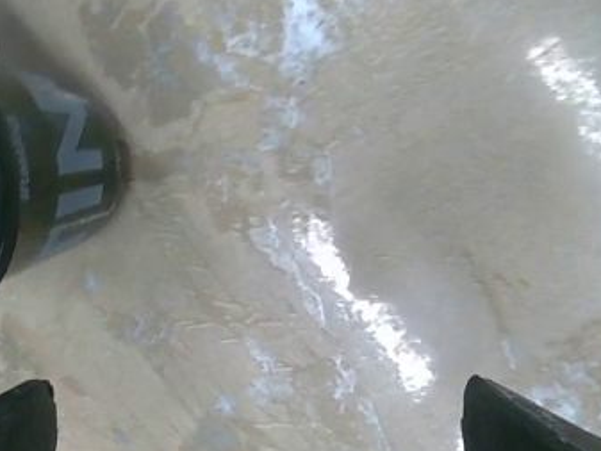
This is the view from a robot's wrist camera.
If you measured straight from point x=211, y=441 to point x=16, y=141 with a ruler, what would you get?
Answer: approx. 14.8 cm
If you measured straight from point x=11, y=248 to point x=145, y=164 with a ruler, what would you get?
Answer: approx. 8.8 cm
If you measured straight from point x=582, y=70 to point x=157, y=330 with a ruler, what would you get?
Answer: approx. 18.0 cm
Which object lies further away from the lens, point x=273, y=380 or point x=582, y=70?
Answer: point x=273, y=380
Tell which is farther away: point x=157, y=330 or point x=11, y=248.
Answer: point x=157, y=330
